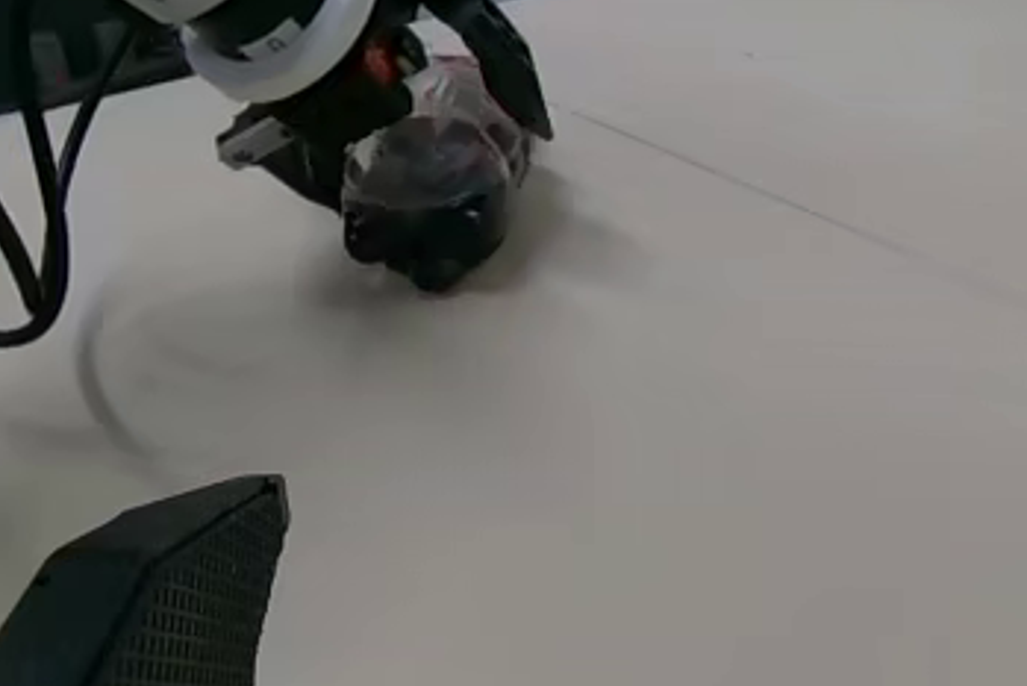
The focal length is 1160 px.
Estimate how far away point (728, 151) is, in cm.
51.9
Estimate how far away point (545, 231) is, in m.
0.46
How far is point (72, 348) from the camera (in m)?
0.41
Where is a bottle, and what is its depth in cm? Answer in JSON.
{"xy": [428, 189], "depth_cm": 41.0}
